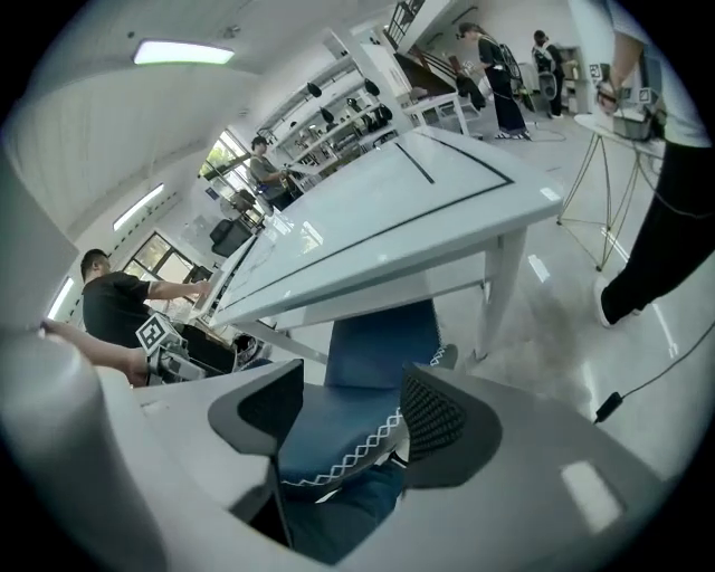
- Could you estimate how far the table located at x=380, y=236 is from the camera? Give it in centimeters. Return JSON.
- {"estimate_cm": 19.3}
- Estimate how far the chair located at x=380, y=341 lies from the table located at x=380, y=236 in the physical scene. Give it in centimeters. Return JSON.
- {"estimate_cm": 39.4}
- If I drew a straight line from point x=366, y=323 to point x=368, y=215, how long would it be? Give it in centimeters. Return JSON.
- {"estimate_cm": 40.8}
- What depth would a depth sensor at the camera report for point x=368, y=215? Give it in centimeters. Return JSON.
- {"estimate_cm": 23.8}
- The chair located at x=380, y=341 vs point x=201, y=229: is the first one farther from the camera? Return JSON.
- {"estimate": false}
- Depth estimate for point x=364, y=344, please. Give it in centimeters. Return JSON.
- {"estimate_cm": 52.9}
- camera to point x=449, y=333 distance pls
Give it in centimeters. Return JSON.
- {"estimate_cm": 76.2}
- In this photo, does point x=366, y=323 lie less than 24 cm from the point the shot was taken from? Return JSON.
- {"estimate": false}
